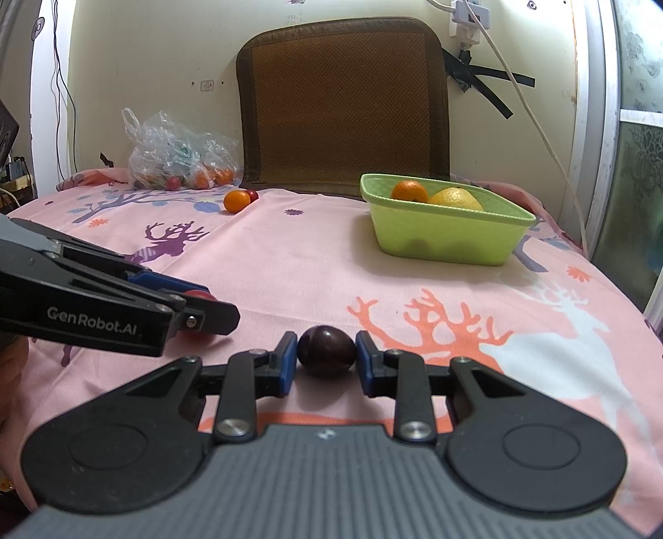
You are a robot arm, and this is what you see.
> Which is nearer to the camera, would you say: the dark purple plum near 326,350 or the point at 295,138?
the dark purple plum near 326,350
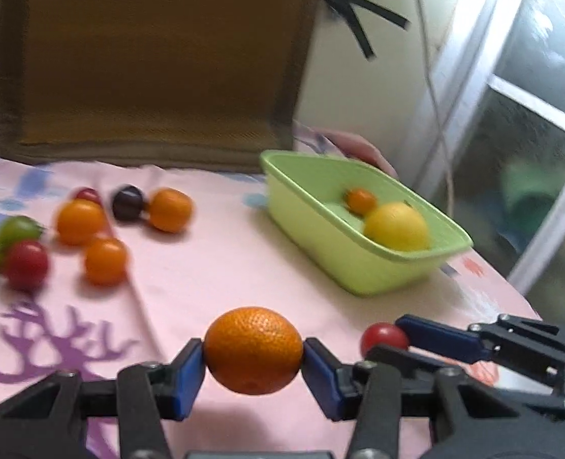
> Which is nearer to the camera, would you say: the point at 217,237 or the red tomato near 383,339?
the red tomato near 383,339
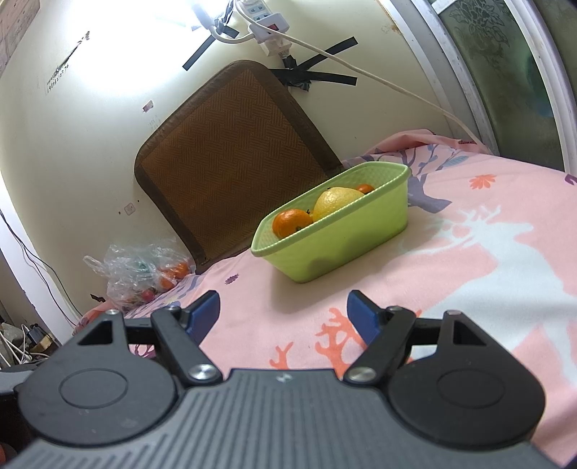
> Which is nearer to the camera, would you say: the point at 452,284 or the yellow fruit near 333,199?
the point at 452,284
